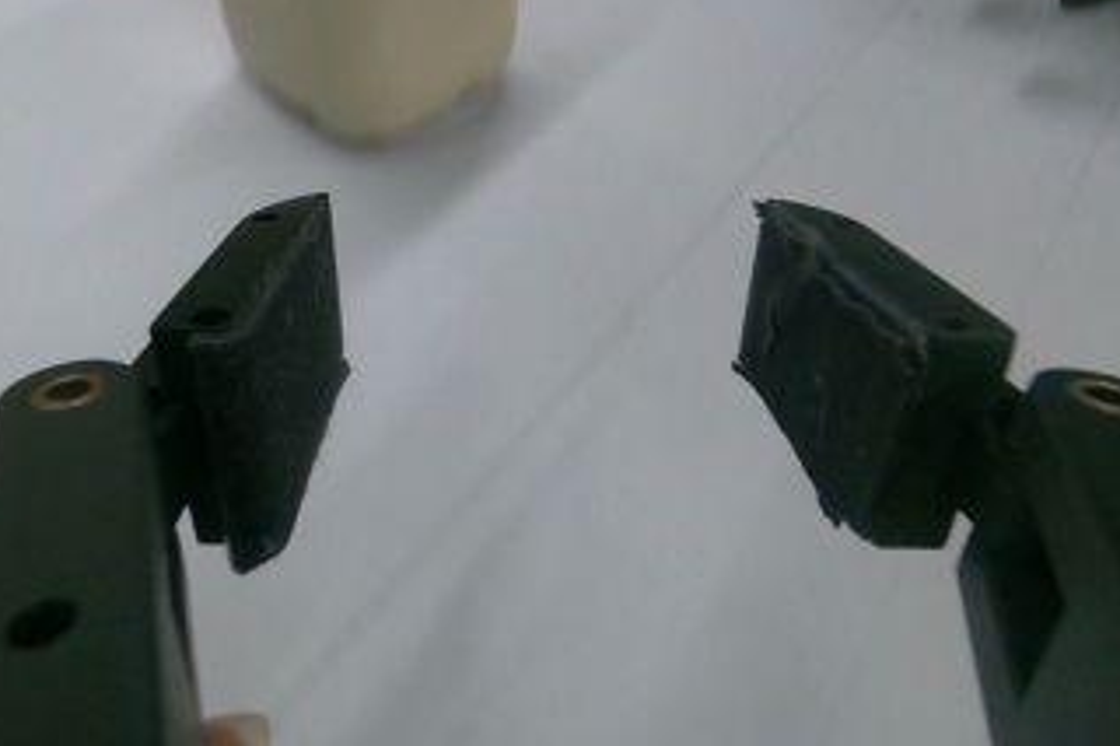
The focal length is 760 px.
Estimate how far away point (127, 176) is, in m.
0.24
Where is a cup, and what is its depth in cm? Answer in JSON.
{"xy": [365, 12], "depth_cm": 20.7}
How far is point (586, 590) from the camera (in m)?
0.17
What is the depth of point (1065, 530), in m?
0.06
